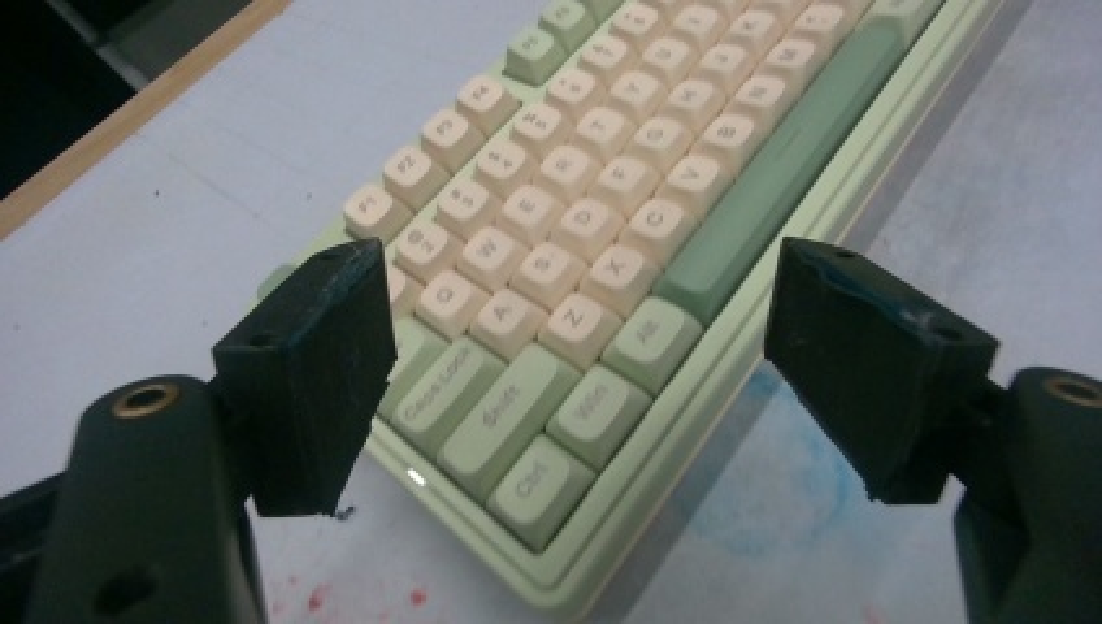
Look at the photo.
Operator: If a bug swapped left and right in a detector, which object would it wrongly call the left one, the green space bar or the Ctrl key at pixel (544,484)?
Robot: The green space bar
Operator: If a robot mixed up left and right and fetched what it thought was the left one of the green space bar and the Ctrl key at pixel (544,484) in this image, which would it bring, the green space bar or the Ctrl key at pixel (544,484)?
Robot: The green space bar
